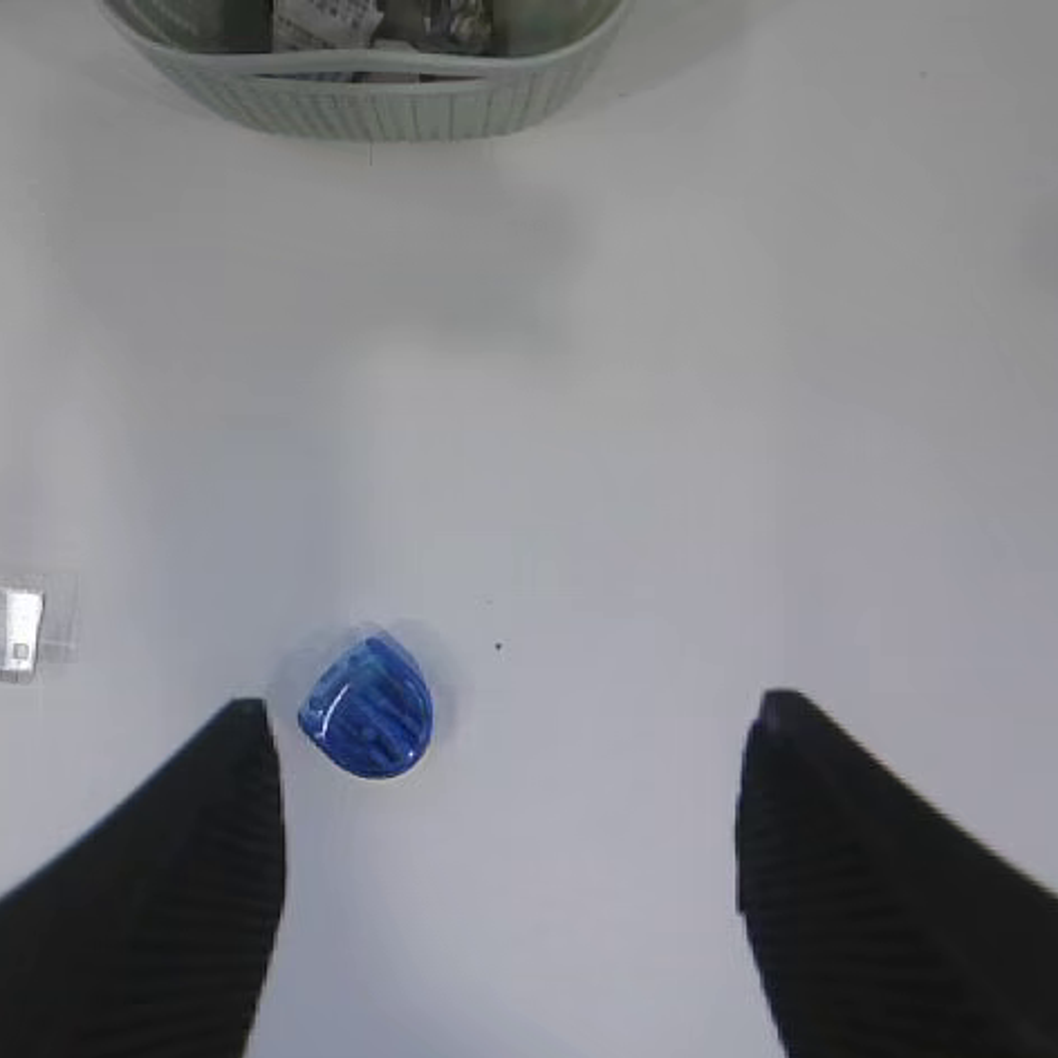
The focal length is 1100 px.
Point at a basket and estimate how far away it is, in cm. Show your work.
Pixel: (494, 95)
Edges: (162, 70), (592, 70)
Size in pixels = 592 - 162 = 430 px
True size: about 11.6 cm
Depth = focal length * true size / size in pixels = 1100 * 11.6 / 430 = 29.7 cm
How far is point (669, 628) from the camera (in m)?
0.370
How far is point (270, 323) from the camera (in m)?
0.370
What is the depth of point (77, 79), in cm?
37.1
